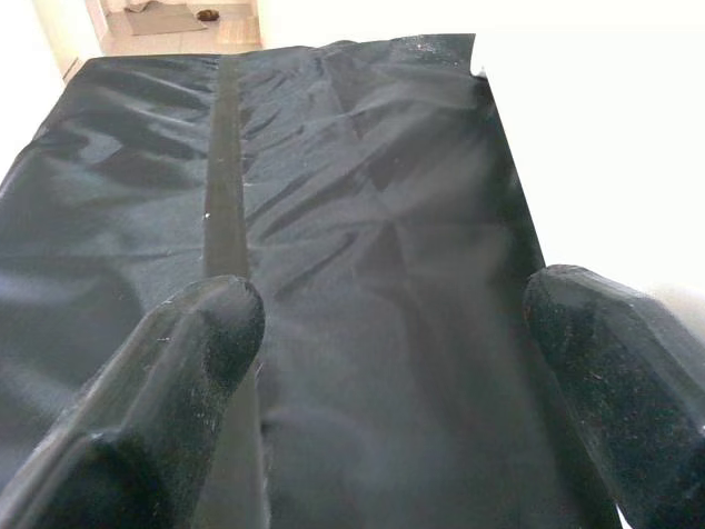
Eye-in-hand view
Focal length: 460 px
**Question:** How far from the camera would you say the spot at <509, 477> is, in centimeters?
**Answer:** 13.0 cm, roughly.

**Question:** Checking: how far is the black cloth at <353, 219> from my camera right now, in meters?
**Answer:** Maybe 0.217 m.

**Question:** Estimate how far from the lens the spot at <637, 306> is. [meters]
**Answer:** Maybe 0.071 m.

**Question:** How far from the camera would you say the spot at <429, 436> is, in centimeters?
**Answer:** About 13.9 cm from the camera.

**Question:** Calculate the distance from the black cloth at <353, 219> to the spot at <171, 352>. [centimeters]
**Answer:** It's about 15.8 cm.

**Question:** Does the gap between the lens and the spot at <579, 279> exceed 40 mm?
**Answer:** yes

